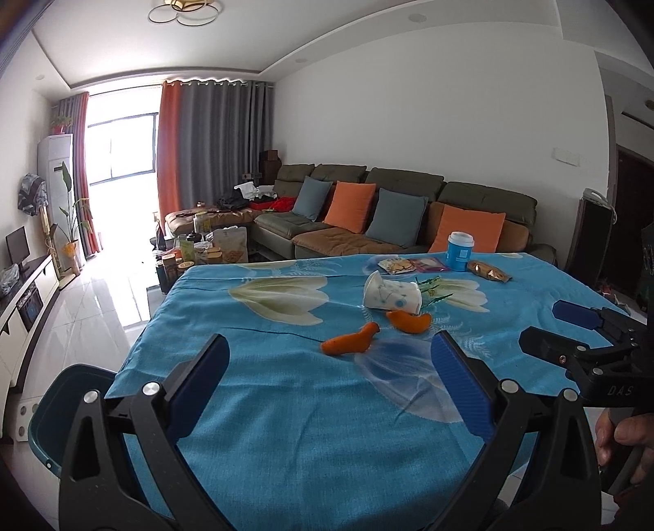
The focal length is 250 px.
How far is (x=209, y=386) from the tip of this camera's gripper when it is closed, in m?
0.069

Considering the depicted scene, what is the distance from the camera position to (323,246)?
163.5 cm

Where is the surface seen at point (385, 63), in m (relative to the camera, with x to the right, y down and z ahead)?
(0.549, -1.938, 1.813)

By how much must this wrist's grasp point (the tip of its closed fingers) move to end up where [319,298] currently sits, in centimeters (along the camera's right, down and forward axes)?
(-1.3, 1.9, 24.6)

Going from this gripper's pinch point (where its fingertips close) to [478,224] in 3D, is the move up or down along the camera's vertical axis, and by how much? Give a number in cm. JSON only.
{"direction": "up", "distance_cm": 25.6}

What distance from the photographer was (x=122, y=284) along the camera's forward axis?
5.927ft

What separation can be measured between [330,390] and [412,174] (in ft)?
6.285

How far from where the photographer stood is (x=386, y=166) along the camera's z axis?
85.26 inches

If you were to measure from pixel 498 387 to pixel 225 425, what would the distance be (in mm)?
202

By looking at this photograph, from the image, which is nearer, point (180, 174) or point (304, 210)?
point (304, 210)

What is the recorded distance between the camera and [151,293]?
0.972 metres

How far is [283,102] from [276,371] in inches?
156.54

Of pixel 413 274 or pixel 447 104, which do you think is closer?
pixel 413 274

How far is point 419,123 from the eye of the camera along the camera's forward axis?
1.780 metres

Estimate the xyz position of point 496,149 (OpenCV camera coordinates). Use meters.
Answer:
(1.202, -0.810, 1.357)

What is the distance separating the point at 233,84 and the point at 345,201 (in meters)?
2.862

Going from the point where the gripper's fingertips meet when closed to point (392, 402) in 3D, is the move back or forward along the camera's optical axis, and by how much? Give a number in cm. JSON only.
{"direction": "forward", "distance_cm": 7.1}

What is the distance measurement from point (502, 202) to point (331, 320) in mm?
1531

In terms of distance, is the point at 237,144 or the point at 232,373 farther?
the point at 237,144

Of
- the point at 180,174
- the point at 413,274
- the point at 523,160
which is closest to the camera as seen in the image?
the point at 413,274

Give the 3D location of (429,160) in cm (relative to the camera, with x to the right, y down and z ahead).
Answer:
(82.8, -84.1, 181.1)

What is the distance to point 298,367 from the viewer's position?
0.243 meters

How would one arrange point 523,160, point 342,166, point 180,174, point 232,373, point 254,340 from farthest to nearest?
point 180,174 > point 342,166 > point 523,160 > point 254,340 > point 232,373

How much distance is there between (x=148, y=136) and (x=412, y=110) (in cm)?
346.3

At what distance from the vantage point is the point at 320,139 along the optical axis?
2784 mm

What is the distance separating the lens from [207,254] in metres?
1.022

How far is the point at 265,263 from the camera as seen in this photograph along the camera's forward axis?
0.495 m
